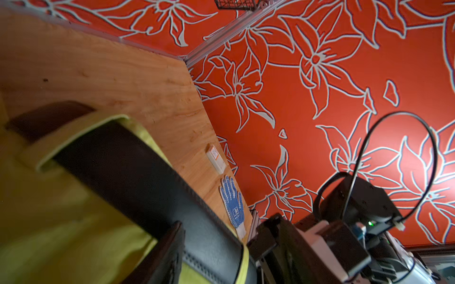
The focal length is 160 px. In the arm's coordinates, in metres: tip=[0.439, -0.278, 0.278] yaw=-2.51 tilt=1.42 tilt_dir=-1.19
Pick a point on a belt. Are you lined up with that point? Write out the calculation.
Belt: at (138, 171)
Where the gripper would land if it went straight down: (195, 236)
Offset right in the image ≈ -0.049 m
Offset up in the image ≈ 0.021 m
Image right, in the arm's axes = (cos(yaw), sin(yaw)) = (cos(-2.51), sin(-2.51)) = (-0.807, -0.590)
Image up, in the arm's axes = (-sin(yaw), cos(yaw)) = (0.590, -0.807)
Move = offset right × image right + offset up × image up = -0.049 × (-0.807, -0.590) + 0.021 × (0.590, -0.807) = (0.052, 0.012) m
Target = tip + move = (0.439, -0.278) + (0.052, 0.012) = (0.491, -0.266) m
Distance to move = √(0.052² + 0.012²) = 0.053 m
Lined up (within 0.02 m)? 0.053 ≥ 0.02, so no
